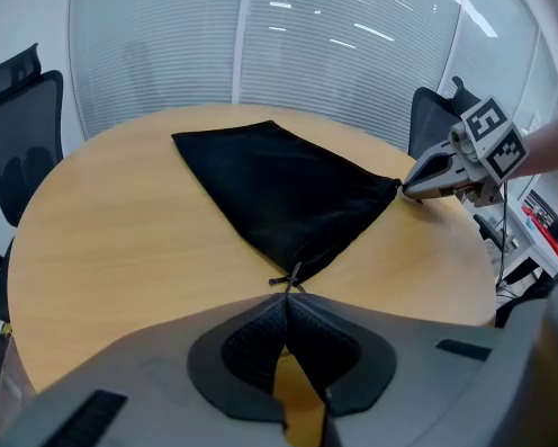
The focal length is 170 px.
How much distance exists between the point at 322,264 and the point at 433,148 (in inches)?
11.03

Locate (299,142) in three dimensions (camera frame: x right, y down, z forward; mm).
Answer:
(44, -172, 334)

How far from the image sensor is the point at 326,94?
68.2 centimetres

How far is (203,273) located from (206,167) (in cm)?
15.9

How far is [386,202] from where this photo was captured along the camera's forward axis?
8.64 inches

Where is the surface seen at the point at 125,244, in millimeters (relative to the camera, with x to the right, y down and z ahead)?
(-138, 22, 123)

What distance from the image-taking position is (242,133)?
13.01 inches

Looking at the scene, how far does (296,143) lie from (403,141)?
942mm

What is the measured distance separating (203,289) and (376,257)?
0.156m

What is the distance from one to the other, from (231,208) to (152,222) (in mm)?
81

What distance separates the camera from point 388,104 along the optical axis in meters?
0.689

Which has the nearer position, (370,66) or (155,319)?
(155,319)

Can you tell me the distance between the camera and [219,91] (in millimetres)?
658

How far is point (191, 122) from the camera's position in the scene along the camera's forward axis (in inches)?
15.19

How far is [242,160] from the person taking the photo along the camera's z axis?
0.245 metres

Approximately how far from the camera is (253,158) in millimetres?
255

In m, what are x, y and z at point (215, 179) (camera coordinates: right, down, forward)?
(-0.080, -0.055, 0.202)

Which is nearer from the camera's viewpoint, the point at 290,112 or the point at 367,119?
the point at 290,112

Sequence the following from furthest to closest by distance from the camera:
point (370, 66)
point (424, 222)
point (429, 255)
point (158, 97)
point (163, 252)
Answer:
point (158, 97), point (370, 66), point (424, 222), point (429, 255), point (163, 252)

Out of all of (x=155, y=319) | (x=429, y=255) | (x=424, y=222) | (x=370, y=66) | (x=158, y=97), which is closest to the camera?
(x=155, y=319)

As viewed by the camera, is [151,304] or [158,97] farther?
[158,97]

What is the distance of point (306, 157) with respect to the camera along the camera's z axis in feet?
0.934

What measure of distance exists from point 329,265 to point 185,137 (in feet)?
1.081
